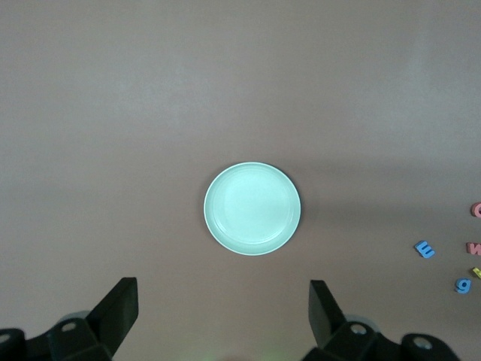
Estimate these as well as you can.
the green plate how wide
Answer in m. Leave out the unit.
0.199
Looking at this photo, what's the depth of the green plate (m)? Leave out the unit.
0.619
